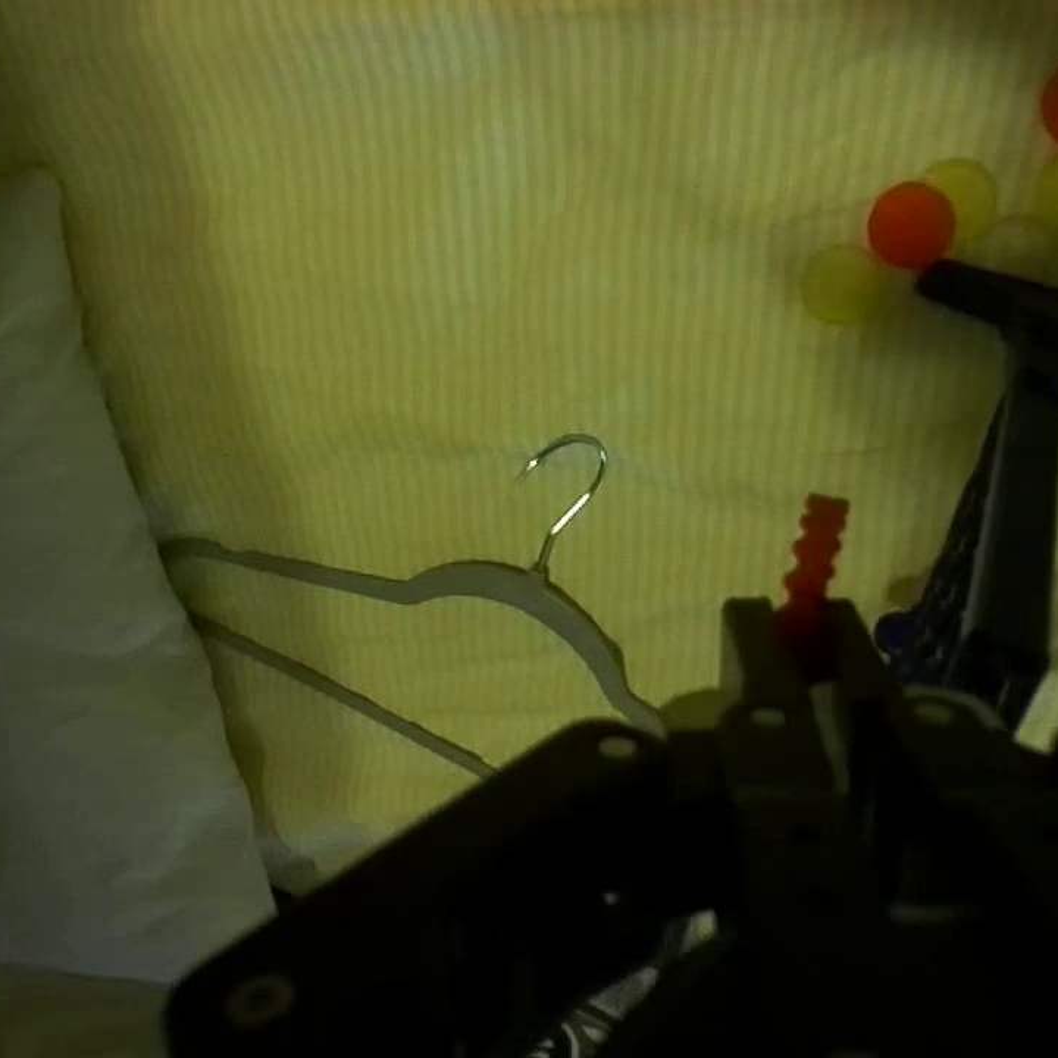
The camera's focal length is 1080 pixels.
Before I do anything, I need to know how wide the yellow disc @ <841, 281> is. I need it in centimetres. Reply in plain English.
The width of the yellow disc @ <841, 281> is 3.2 cm.
What distance separates the yellow disc @ <841, 281> from the camera (centimetres)? Reply in plain English.
Seen from the camera, the yellow disc @ <841, 281> lies at a depth of 42.3 cm.
